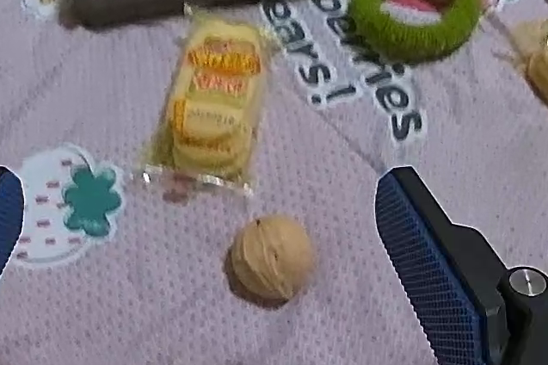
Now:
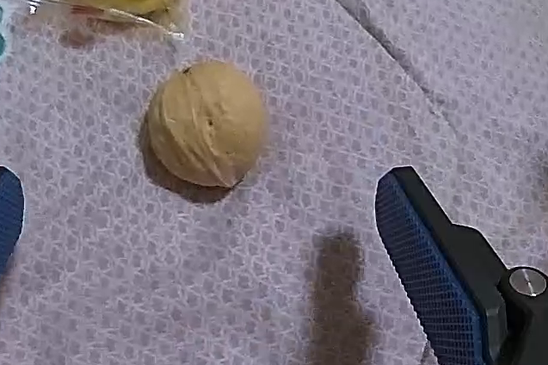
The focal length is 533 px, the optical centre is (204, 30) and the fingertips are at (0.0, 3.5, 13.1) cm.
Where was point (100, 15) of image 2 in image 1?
[193, 181]
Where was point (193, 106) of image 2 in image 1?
[263, 247]
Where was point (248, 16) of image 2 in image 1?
[298, 174]
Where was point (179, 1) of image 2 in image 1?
[249, 165]
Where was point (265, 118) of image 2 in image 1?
[312, 249]
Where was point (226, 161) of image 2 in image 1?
[287, 282]
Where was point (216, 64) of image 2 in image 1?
[277, 214]
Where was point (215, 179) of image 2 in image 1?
[279, 294]
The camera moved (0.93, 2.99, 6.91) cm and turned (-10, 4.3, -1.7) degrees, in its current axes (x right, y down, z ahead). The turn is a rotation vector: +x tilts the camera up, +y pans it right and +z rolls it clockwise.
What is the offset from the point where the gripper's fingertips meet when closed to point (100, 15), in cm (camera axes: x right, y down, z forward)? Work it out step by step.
Match in image 1: (193, 181)
Lens distortion: small
Without the rotation = (193, 181) rotated by (10, -4.3, 1.7) degrees = (151, 84)
Disparity in y = 84 − 15 = 69 px
Pixels from centre = 84 − 30 = 54 px
Depth = (focal length × move down − pixels from centre × move ahead) / disparity = (533 × 2.99 − 54 × 6.91) / 69 = (1593.67 − 373.14) / 69 = 1220.53 / 69 = 17.7 cm
Right of the camera = (x − centre x) × depth / focal length = (100 − 204) × 17.7 / 533 = -3.5 cm
Down from the camera = (y − centre y) × depth / focal length = (15 − 30) × 17.7 / 533 = -0.5 cm
From the fingertips = (right, down, depth) − fingertips = (-3.5, -0.5, 17.7) − (0.0, 3.5, 13.1) = (-3.5, -4.0, 4.6) cm
Between the fingers? no
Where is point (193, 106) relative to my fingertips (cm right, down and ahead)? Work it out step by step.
Match in image 1: (263, 247)
Lens distortion: too large to triangulate
Depth by eye ≈ 14.0 cm
Right of the camera = (x − centre x) × depth / focal length = (193 − 204) × 14.0 / 533 = -0.3 cm
Down from the camera = (y − centre y) × depth / focal length = (106 − 30) × 14.0 / 533 = 2.0 cm
From the fingertips = (right, down, depth) − fingertips = (-0.3, 2.0, 14.0) − (0.0, 3.5, 13.1) = (-0.3, -1.5, 0.9) cm
Between the fingers? maybe
